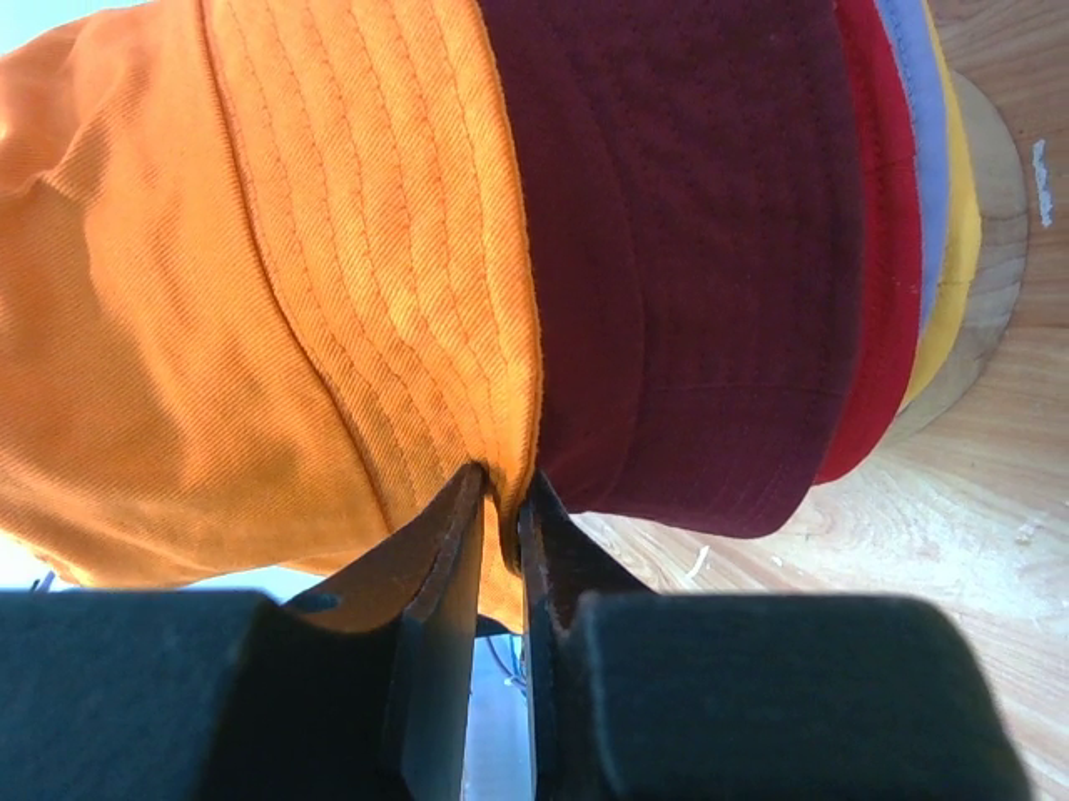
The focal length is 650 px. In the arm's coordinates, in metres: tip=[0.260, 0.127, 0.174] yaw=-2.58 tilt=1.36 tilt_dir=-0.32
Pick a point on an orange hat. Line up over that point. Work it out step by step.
Orange hat: pixel (269, 317)
Spot straight below the gripper: (754, 469)
Offset right in the picture ~ -0.009 m
Offset up in the picture ~ 0.036 m
Picture right, in the arm's axes = (cos(yaw), sin(yaw)) = (cos(-2.58), sin(-2.58)) = (-0.846, -0.533)
Picture up, in the arm's axes = (-sin(yaw), cos(yaw)) = (0.533, -0.846)
Move = offset right * picture right + offset up * picture up = -0.009 * (-0.846, -0.533) + 0.036 * (0.533, -0.846) = (0.027, -0.026) m
Goal = tip + move = (0.260, 0.127) + (0.027, -0.026) = (0.287, 0.101) m
Distance to move = sqrt(0.027**2 + (-0.026)**2) = 0.037 m
Lined up already (within 0.02 m)? 0.037 >= 0.02, so no
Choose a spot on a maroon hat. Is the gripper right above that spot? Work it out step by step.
Maroon hat: pixel (685, 134)
Spot straight below the gripper: (754, 469)
Offset right in the picture ~ 0.016 m, ignoring height (the point only appears left of the landing spot because of the viewpoint)
Offset up in the picture ~ 0.078 m
Picture right, in the arm's axes = (cos(yaw), sin(yaw)) = (cos(-2.58), sin(-2.58)) = (-0.846, -0.533)
Picture up, in the arm's axes = (-sin(yaw), cos(yaw)) = (0.533, -0.846)
Move = offset right * picture right + offset up * picture up = 0.016 * (-0.846, -0.533) + 0.078 * (0.533, -0.846) = (0.028, -0.075) m
Goal = tip + move = (0.260, 0.127) + (0.028, -0.075) = (0.288, 0.052) m
Distance to move = sqrt(0.028**2 + (-0.075)**2) = 0.080 m
Lined up (within 0.02 m)? 0.080 >= 0.02, so no
